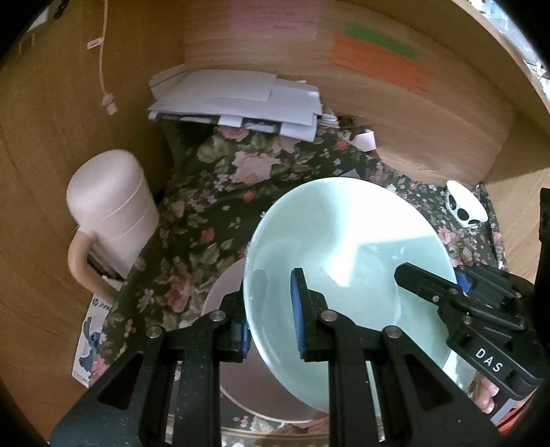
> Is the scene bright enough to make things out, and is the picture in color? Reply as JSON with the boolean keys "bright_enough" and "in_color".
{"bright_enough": true, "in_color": true}
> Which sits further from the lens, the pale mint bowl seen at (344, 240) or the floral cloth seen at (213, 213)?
The floral cloth
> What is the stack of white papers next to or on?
The white papers are lying on the dark flowery fabric, next to the wooden wall at the back.
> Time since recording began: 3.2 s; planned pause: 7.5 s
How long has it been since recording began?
3.2 s
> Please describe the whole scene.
A black gripper holds a large, pale, round dish over a dark cloth with a flower pattern, with wooden walls around it. A pale pink mug is on the left, and a stack of white papers lies toward the back. Another pinkish round item is partly hidden behind the dish, and a small white item sits on the right.
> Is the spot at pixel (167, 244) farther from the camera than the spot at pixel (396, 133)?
Nope
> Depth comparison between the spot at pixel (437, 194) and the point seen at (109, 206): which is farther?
The spot at pixel (437, 194)
